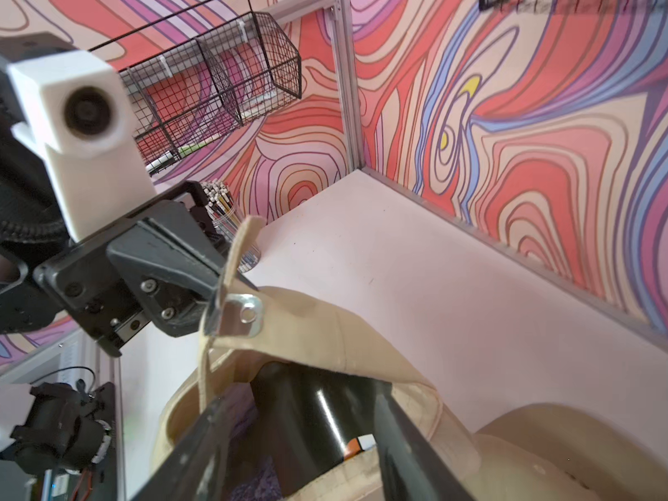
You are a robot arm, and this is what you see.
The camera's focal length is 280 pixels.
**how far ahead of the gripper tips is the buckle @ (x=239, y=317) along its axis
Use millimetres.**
28 millimetres

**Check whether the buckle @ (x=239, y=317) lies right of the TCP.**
No

